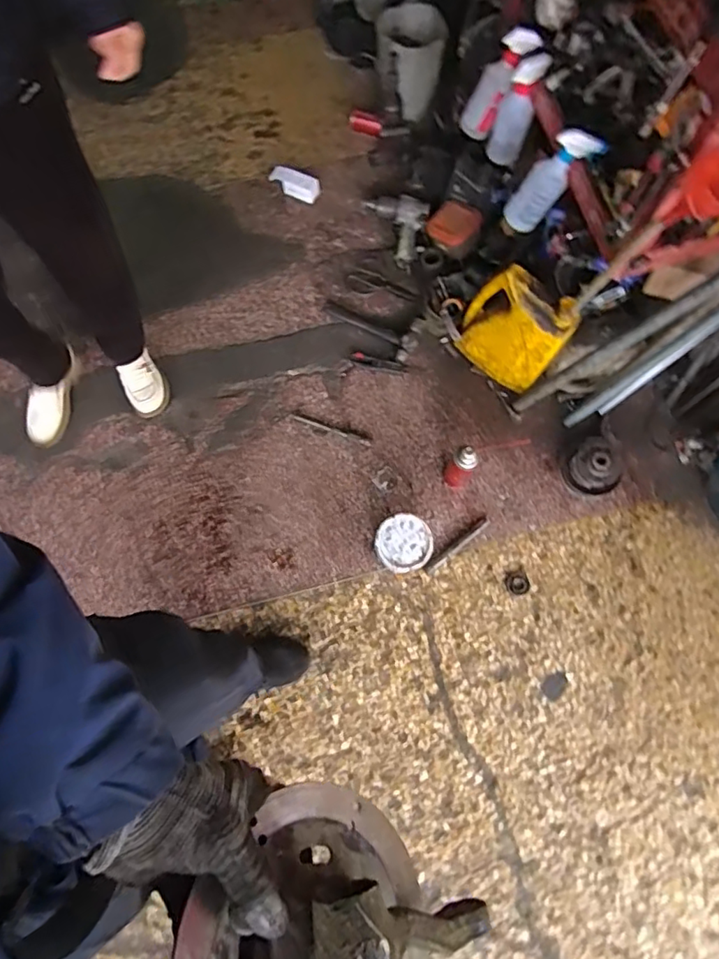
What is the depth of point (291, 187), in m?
1.544
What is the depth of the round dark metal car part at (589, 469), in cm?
130.9
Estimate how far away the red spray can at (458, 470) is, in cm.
125.0
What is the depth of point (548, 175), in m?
1.099
